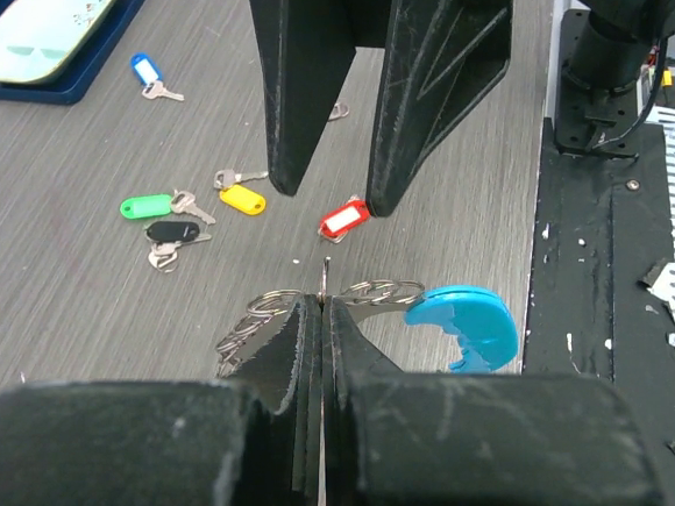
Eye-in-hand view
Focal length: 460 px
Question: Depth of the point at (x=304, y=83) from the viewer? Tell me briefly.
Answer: About 16.1 cm.

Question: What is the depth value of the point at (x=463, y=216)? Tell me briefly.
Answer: Somewhere near 39.6 cm.

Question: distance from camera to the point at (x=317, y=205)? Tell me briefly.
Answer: About 41.4 cm.

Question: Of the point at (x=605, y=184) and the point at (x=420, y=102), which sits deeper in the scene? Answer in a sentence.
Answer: That's the point at (x=605, y=184).

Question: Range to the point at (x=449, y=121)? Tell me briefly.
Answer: 16.5 cm or so.

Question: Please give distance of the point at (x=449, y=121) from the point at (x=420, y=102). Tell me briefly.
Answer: About 2.5 cm, straight-line.

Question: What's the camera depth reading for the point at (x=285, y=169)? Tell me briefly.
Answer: Approximately 16.3 cm.

